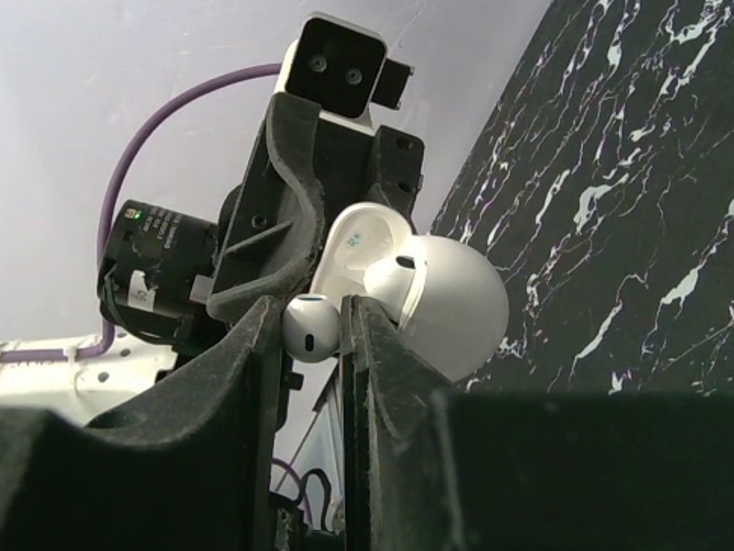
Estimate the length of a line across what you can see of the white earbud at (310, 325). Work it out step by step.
Physical span ≈ 1.6 cm
Edges: (310, 294), (310, 362)
Span in the image = 362 - 294 = 68 px
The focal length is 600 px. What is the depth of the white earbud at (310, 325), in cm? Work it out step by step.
Depth = focal length · physical span / span in the image = 600 · 1.6 / 68 = 14.1 cm
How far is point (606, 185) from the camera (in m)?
0.444
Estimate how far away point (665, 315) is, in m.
0.349
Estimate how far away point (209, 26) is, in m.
0.650
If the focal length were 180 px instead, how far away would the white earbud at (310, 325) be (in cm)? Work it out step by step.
Depth = focal length · physical span / span in the image = 180 · 1.6 / 68 = 4.2 cm
